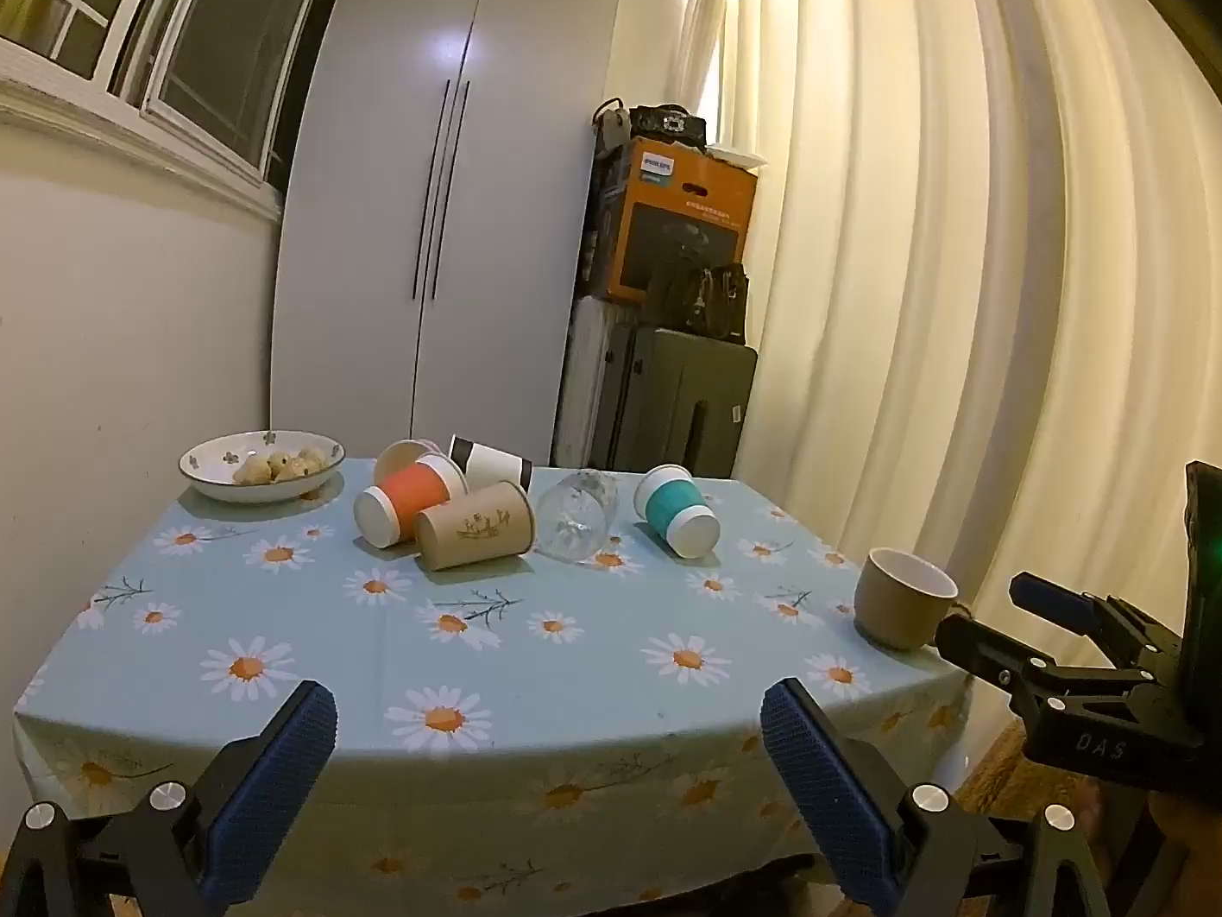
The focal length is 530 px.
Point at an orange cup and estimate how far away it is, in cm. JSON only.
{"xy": [384, 511], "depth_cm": 44.6}
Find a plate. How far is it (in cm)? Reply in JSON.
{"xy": [211, 464], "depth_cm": 56.2}
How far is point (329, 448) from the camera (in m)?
0.622
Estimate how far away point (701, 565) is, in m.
0.541
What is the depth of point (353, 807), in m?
0.266
